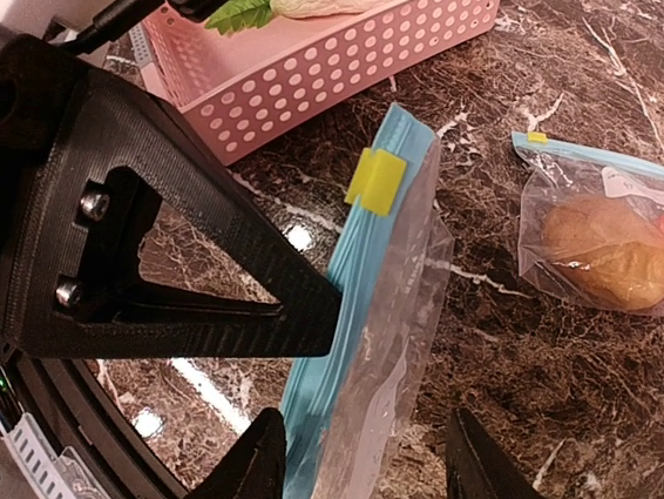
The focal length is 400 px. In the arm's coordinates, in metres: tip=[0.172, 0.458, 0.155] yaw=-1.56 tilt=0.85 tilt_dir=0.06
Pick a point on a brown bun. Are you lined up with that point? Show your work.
Brown bun: pixel (603, 248)
Going straight down, the gripper lands at: (380, 404)
Gap right in the picture ≈ 0.124 m
Gap up in the picture ≈ 0.074 m
Picture right, in the arm's axes = (cos(yaw), sin(yaw)) = (cos(-1.56), sin(-1.56)) = (0.011, -1.000)
Picture up, in the arm's axes = (-sin(yaw), cos(yaw)) = (1.000, 0.011)
Move = gap right × picture right + gap up × picture up = 0.124 × (0.011, -1.000) + 0.074 × (1.000, 0.011) = (0.075, -0.123) m
Goal = tip + move = (0.172, 0.458) + (0.075, -0.123) = (0.247, 0.335) m
Length of the move = √(0.075² + (-0.123)²) = 0.144 m
Lined up (within 0.02 m)? 0.144 ≥ 0.02, so no
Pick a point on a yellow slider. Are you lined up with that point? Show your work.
Yellow slider: pixel (375, 181)
Going straight down, the gripper lands at: (380, 404)
Gap right in the picture ≈ 0.004 m
Gap up in the picture ≈ 0.057 m
Picture right, in the arm's axes = (cos(yaw), sin(yaw)) = (cos(-1.56), sin(-1.56)) = (0.011, -1.000)
Picture up, in the arm's axes = (-sin(yaw), cos(yaw)) = (1.000, 0.011)
Move = gap right × picture right + gap up × picture up = 0.004 × (0.011, -1.000) + 0.057 × (1.000, 0.011) = (0.057, -0.003) m
Goal = tip + move = (0.172, 0.458) + (0.057, -0.003) = (0.229, 0.455) m
Length of the move = √(0.057² + (-0.003)²) = 0.057 m
Lined up (within 0.02 m)? 0.057 ≥ 0.02, so no
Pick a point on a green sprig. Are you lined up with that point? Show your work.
Green sprig: pixel (241, 9)
Going straight down, the gripper lands at: (380, 404)
Gap right in the picture ≈ -0.122 m
Gap up in the picture ≈ 0.322 m
Picture right, in the arm's axes = (cos(yaw), sin(yaw)) = (cos(-1.56), sin(-1.56)) = (0.011, -1.000)
Picture up, in the arm's axes = (-sin(yaw), cos(yaw)) = (1.000, 0.011)
Move = gap right × picture right + gap up × picture up = -0.122 × (0.011, -1.000) + 0.322 × (1.000, 0.011) = (0.321, 0.126) m
Goal = tip + move = (0.172, 0.458) + (0.321, 0.126) = (0.493, 0.584) m
Length of the move = √(0.321² + 0.126²) = 0.345 m
Lined up (within 0.02 m)? 0.345 ≥ 0.02, so no
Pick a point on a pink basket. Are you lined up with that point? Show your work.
Pink basket: pixel (352, 48)
Going straight down, the gripper lands at: (380, 404)
Gap right in the picture ≈ -0.013 m
Gap up in the picture ≈ 0.221 m
Picture right, in the arm's axes = (cos(yaw), sin(yaw)) = (cos(-1.56), sin(-1.56)) = (0.011, -1.000)
Picture up, in the arm's axes = (-sin(yaw), cos(yaw)) = (1.000, 0.011)
Move = gap right × picture right + gap up × picture up = -0.013 × (0.011, -1.000) + 0.221 × (1.000, 0.011) = (0.221, 0.015) m
Goal = tip + move = (0.172, 0.458) + (0.221, 0.015) = (0.393, 0.473) m
Length of the move = √(0.221² + 0.015²) = 0.222 m
Lined up (within 0.02 m)? 0.222 ≥ 0.02, so no
